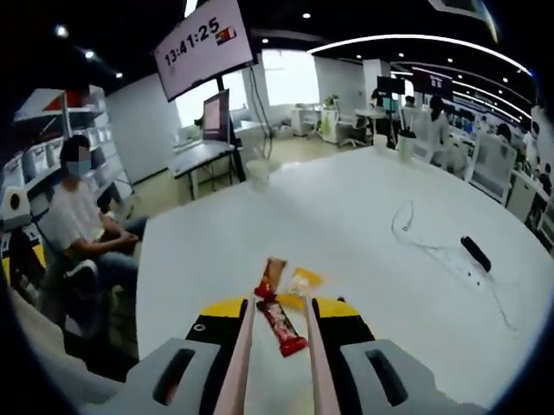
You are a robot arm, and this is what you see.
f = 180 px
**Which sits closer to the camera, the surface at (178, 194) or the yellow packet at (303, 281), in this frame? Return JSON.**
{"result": "yellow packet at (303, 281)"}

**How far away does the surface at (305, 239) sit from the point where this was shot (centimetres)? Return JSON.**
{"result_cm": 37.6}

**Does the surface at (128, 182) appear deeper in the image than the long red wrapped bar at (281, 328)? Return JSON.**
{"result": true}

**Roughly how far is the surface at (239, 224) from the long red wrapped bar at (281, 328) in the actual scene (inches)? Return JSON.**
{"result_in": 11.1}

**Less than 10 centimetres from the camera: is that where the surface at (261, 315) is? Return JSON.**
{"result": false}

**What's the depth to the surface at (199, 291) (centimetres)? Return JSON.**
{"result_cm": 29.0}

